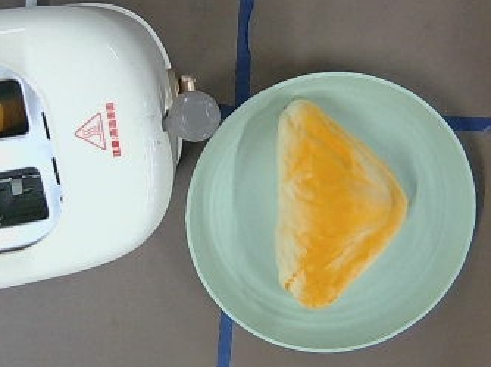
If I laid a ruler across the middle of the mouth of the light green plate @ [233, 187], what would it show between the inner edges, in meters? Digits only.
0.191

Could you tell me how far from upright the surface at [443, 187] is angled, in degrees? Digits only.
57

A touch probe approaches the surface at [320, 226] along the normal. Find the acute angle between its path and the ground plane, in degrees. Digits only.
82

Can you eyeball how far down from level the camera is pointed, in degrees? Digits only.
75

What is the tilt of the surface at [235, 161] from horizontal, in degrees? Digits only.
17

